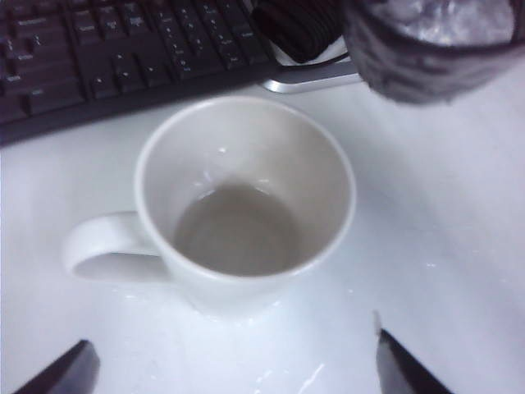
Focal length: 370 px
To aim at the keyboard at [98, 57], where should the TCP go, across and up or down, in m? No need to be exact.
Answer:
0.12 m left, then 0.03 m up.
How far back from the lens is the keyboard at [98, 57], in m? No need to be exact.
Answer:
About 0.29 m.
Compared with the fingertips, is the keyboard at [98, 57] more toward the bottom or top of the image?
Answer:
Top.
